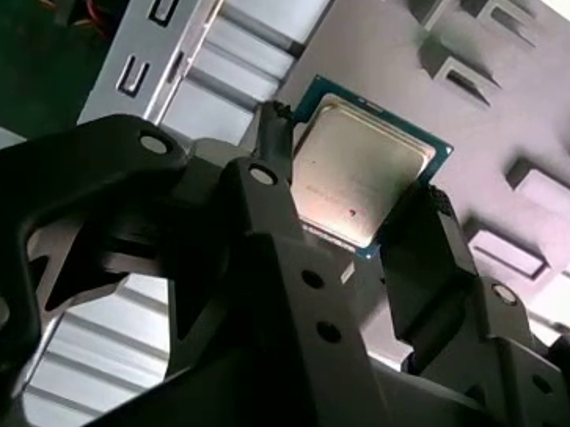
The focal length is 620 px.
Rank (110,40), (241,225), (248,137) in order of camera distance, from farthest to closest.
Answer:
1. (248,137)
2. (110,40)
3. (241,225)

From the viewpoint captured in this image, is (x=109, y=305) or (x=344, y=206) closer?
(x=344, y=206)

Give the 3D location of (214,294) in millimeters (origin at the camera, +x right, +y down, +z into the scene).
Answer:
(-11, 13, 98)

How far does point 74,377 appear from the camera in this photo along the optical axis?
0.46 m

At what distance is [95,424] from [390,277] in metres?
0.09

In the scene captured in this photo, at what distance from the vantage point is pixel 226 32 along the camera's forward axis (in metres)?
0.34

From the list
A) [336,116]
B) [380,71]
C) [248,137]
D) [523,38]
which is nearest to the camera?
[336,116]

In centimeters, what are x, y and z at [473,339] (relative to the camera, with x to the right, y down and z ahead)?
(3.3, 2.2, 10.8)

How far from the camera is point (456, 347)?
112mm

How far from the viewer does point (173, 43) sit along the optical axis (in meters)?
0.17

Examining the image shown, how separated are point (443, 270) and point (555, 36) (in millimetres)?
249

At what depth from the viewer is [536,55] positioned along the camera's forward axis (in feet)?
1.08

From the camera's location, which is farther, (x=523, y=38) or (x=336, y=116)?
(x=523, y=38)

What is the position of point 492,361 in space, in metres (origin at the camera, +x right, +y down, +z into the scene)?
(0.033, 0.024, 0.098)

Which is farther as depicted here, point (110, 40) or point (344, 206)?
point (110, 40)

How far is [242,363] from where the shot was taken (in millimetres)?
80

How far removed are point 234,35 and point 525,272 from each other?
228 mm

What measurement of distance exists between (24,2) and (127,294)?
0.646 ft

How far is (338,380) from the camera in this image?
7.2 centimetres

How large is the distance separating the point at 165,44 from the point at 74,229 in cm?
8.5

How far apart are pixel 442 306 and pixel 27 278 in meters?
0.08

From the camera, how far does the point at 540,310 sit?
423 mm

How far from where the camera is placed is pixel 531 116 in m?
0.35
